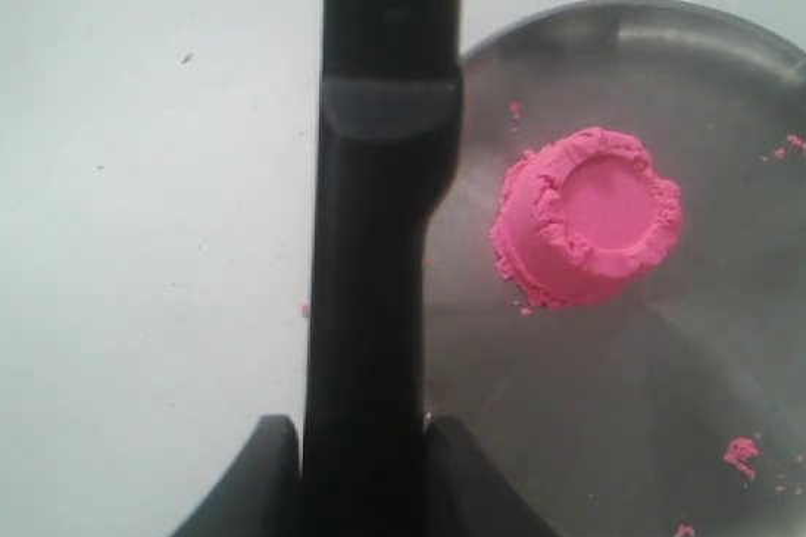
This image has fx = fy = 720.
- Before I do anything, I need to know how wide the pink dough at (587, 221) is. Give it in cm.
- 7.9 cm
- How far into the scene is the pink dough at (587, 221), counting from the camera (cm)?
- 31.5 cm
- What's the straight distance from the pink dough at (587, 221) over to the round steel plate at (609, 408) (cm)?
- 8.6 cm
